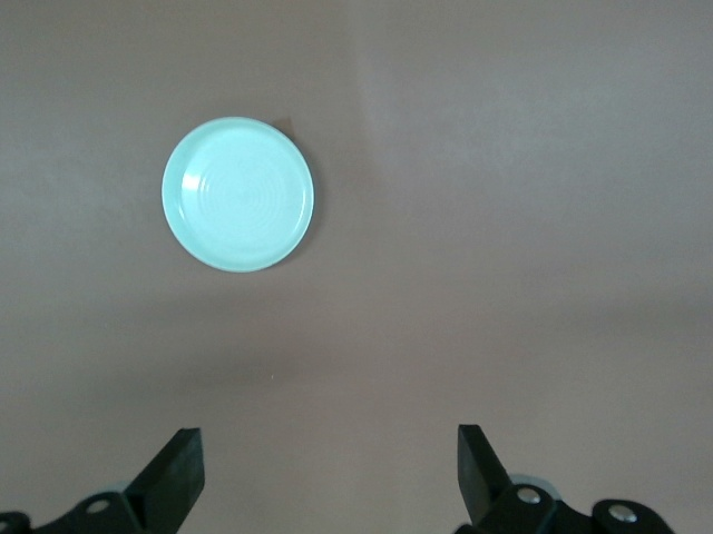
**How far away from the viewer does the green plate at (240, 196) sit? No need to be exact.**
21 inches

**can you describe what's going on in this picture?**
a round, pale turquoise plate sits on a plain greyish-brown surface, up and to the left of the middle. two black gripper fingers poke in from the bottom corners, and the rest of the surface looks mostly empty.

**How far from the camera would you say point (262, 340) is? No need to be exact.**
22 inches

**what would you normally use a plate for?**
it's normally used for serving or eating food.

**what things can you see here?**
there's a light turquoise plate and two black gripper fingers on either side at the bottom.

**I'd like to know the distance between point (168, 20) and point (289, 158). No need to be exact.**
8 inches

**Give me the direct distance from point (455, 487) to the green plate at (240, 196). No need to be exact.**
19 inches

